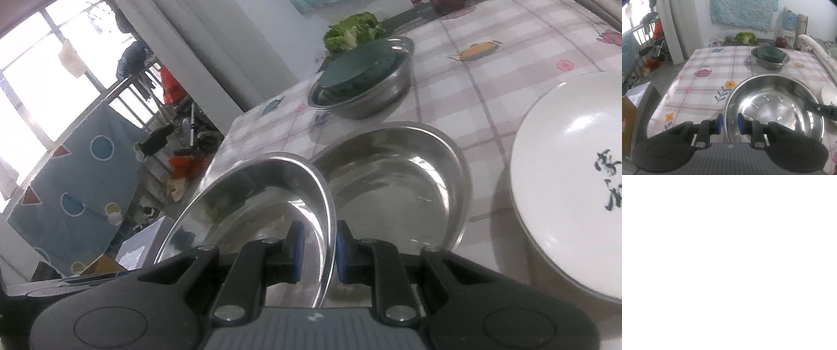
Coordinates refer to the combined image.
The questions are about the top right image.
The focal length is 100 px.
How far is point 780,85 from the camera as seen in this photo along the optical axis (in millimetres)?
201

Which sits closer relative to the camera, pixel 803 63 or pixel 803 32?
pixel 803 63

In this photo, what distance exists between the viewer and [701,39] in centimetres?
151.5

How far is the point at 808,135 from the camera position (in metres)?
0.133

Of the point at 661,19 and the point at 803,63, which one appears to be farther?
the point at 661,19

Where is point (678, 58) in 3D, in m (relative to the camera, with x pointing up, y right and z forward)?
(0.547, -0.862, 1.442)

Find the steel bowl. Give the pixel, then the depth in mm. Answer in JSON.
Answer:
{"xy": [773, 109], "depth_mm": 187}

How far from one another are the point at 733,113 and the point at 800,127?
140 mm

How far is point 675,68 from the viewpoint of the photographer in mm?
1413

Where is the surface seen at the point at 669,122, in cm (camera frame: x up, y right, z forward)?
(-8.9, -17.5, 24.0)

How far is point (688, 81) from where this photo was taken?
1.200ft

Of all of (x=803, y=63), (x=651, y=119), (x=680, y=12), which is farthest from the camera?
(x=680, y=12)

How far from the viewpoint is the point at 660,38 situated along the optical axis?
4.485 ft

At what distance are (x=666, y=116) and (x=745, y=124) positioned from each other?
265mm

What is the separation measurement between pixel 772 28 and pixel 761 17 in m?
0.316

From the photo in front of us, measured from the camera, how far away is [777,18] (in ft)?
4.741

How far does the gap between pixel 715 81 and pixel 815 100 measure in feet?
1.004

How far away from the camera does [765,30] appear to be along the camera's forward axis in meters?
1.686
